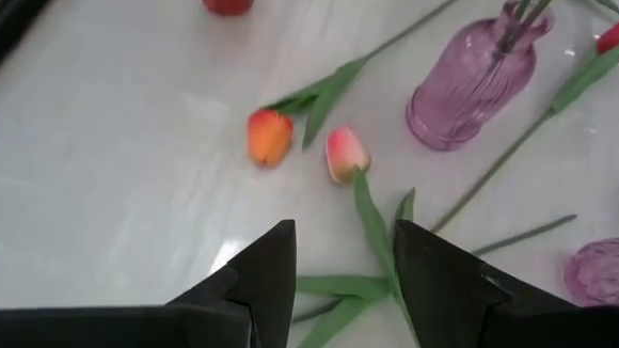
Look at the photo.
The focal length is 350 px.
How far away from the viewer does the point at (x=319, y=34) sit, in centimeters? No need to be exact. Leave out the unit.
34

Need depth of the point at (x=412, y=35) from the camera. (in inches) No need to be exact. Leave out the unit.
14

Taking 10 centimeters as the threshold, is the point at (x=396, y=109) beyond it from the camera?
Yes

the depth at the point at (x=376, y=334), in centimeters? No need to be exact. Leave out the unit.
25

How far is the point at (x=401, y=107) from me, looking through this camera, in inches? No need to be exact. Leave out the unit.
13

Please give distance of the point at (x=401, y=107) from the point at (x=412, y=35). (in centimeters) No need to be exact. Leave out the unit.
9

